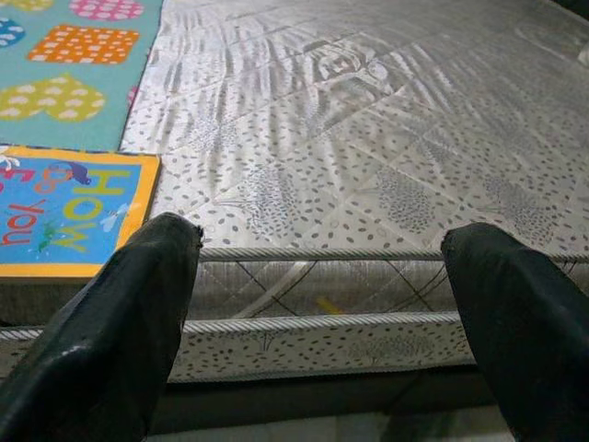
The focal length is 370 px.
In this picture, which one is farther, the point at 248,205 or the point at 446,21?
the point at 446,21

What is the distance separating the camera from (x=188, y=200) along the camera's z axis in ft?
1.246

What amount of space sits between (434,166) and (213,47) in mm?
429

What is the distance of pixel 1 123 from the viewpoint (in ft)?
1.386

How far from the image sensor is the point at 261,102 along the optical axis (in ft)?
1.760

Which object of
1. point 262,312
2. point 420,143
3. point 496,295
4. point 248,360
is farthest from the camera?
point 420,143

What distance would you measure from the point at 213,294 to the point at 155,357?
0.902 feet

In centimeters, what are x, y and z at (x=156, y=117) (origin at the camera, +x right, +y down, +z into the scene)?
(-17.7, -12.7, 47.6)

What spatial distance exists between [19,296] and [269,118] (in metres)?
0.343

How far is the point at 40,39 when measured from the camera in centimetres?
58.1

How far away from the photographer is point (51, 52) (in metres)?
0.555

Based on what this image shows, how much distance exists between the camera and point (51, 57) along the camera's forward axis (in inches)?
21.49

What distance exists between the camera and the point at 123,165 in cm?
38.9

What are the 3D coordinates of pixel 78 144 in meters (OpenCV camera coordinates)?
(-0.242, -0.081, 0.415)

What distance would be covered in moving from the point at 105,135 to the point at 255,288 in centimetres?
26.0

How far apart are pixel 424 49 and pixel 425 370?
0.639 meters

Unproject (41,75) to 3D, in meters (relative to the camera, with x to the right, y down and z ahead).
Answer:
(-0.345, -0.191, 0.506)

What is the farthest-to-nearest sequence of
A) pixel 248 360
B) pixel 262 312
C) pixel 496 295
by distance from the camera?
pixel 248 360, pixel 262 312, pixel 496 295

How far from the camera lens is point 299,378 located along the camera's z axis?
0.476m

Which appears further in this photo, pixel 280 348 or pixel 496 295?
pixel 280 348

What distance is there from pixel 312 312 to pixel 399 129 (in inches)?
12.14

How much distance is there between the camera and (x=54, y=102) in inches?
18.33

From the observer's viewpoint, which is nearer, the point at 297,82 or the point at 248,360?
the point at 248,360
